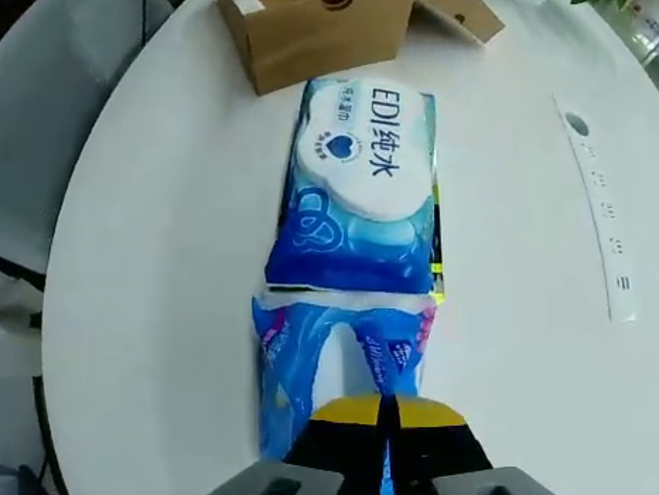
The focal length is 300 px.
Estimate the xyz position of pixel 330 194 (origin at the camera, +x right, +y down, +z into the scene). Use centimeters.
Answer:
(0.0, -2.6, 14.6)

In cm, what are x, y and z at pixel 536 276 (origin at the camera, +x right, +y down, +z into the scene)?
(16.7, 2.4, 20.1)

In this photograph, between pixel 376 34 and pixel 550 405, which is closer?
pixel 550 405

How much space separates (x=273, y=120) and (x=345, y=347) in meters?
0.200

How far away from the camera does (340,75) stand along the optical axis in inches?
10.30

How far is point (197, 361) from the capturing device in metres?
0.183

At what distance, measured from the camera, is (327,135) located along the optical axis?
0.510 feet

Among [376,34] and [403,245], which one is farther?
[376,34]

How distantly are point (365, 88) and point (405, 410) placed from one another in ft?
0.592

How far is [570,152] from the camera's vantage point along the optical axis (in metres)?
0.244

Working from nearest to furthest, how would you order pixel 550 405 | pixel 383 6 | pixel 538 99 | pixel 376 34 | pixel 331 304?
1. pixel 331 304
2. pixel 550 405
3. pixel 383 6
4. pixel 376 34
5. pixel 538 99

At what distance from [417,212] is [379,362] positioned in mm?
76

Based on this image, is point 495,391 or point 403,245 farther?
point 495,391

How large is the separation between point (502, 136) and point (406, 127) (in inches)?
6.04

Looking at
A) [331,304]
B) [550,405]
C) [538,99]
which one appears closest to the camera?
[331,304]

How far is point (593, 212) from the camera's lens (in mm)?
221

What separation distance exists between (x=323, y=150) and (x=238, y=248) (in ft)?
0.318

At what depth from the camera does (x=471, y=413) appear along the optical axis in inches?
6.71

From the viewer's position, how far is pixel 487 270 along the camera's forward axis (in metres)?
0.202

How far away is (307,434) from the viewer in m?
0.074

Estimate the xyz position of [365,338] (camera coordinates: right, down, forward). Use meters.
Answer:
(0.015, 0.040, 0.127)

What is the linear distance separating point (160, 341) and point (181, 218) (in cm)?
9.3

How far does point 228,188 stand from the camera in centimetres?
22.1
